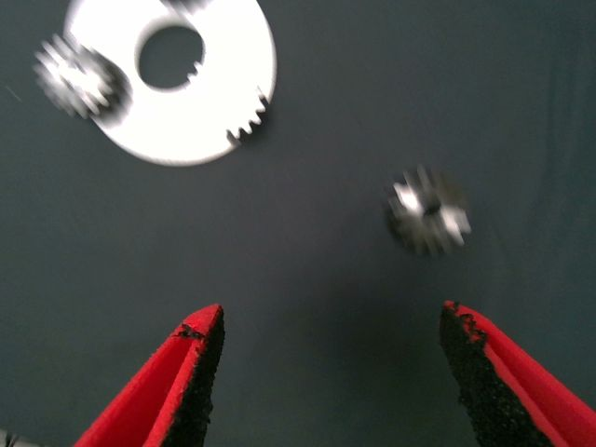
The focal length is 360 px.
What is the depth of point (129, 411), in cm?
6.2
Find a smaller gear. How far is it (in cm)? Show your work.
Position in the image: (429, 209)
Endpoints: (420, 166), (435, 254)
Size in pixels = √((435 − 420)² + (254 − 166)²) = 89 px
Actual size ≈ 6.1 cm
Depth = focal length × actual size ÷ size in pixels = 360 × 6.1 ÷ 89 = 24.7 cm
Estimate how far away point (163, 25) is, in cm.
23.8
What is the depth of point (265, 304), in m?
0.259
